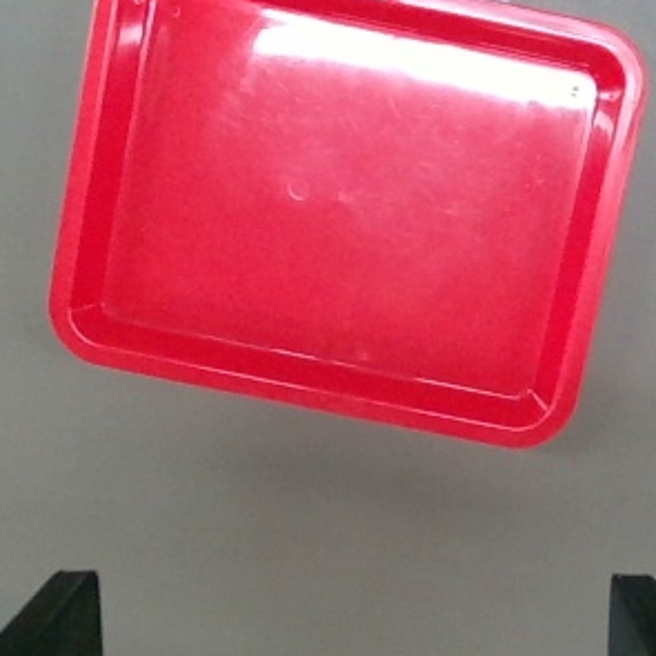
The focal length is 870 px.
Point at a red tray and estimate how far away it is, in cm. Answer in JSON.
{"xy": [78, 325], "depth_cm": 52.8}
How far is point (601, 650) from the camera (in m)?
0.586
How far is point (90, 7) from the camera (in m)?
0.534
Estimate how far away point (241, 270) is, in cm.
55.2
